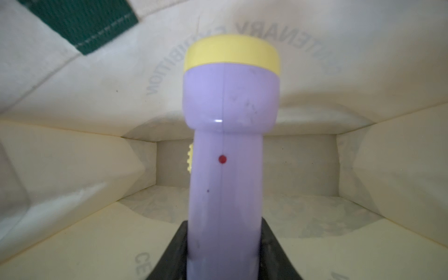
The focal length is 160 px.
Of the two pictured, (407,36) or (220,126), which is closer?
(220,126)

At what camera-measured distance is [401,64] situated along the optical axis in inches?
4.16

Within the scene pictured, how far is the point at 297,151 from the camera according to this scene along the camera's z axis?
0.251m

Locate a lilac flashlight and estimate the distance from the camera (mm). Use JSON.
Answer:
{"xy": [225, 169], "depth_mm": 65}

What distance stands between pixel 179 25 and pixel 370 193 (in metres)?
0.237

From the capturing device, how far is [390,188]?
5.62 inches

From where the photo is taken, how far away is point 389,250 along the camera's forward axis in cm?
13.7

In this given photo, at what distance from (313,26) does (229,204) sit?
0.124 m

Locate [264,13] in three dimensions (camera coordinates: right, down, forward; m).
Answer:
(0.028, -0.079, 0.105)

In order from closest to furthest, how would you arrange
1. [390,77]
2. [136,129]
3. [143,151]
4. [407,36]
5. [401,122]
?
[407,36], [390,77], [401,122], [136,129], [143,151]

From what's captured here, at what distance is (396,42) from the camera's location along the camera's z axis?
0.097 metres

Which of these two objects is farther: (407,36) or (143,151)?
(143,151)

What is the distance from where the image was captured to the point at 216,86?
0.060m

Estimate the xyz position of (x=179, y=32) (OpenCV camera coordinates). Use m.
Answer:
(-0.030, -0.069, 0.108)

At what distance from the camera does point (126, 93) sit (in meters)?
0.134

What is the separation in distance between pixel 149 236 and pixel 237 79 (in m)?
0.192

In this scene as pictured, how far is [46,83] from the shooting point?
0.090m

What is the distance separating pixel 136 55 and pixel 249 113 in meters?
0.096
